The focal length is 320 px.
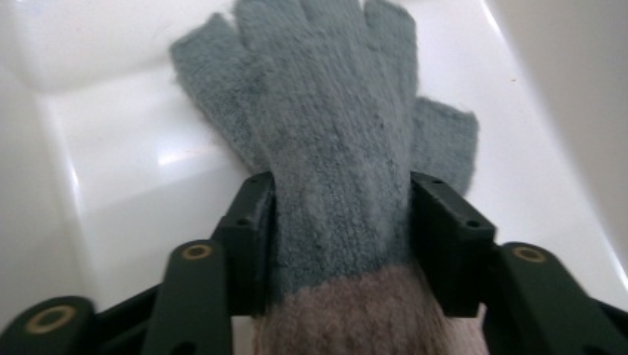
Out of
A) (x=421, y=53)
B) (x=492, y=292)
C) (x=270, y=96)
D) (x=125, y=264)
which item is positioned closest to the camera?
(x=492, y=292)

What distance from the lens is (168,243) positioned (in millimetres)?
128

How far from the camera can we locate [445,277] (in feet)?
0.25

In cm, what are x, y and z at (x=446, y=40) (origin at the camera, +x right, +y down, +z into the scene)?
(6.5, -6.8, 15.8)

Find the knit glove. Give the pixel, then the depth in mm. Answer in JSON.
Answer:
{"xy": [333, 111], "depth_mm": 91}

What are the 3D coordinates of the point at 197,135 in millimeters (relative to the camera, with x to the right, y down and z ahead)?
(-49, -18, 136)

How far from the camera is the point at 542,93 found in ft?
0.53

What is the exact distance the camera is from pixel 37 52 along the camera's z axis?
0.439 feet

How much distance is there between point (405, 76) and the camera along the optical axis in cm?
11.5

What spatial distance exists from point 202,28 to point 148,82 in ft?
0.12

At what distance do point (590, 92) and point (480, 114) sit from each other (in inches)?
2.55

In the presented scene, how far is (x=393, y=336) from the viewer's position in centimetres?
7.6

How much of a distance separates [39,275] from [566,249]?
0.729 ft

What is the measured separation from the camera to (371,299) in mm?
79

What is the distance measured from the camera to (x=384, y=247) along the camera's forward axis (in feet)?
0.28

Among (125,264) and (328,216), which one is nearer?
(328,216)

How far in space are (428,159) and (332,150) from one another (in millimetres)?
52

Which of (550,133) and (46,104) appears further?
(550,133)
